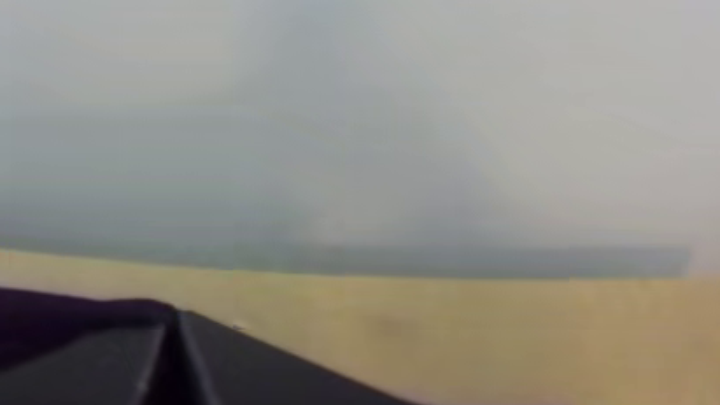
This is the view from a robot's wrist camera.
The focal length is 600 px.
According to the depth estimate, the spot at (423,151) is 16.2 inches from the camera.
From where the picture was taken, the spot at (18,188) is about 15.8 inches away.
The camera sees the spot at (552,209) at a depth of 18.1 inches.
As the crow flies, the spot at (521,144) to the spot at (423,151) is 2.8 inches.
